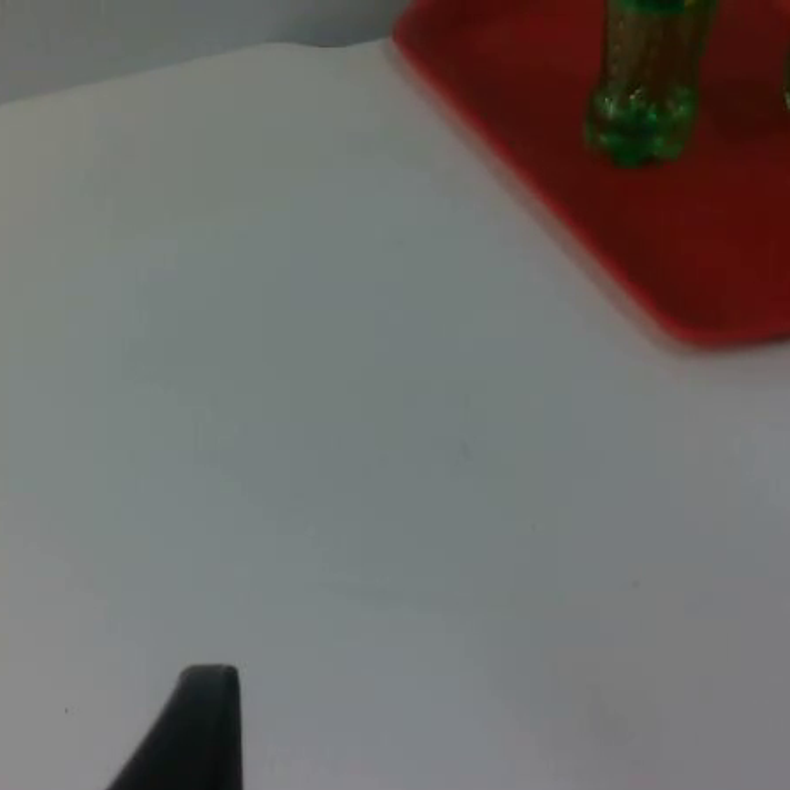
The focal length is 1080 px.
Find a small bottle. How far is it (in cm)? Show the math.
Position in the image: (643, 97)
Edges: (601, 71), (696, 87)
Span in the image = sqrt((696 - 601)**2 + (87 - 71)**2) = 96 px
Physical span ~ 5.2 cm
Depth = focal length * physical span / span in the image = 1080 * 5.2 / 96 = 58.5 cm
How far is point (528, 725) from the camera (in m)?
0.415
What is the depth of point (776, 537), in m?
0.459
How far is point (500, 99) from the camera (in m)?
0.681
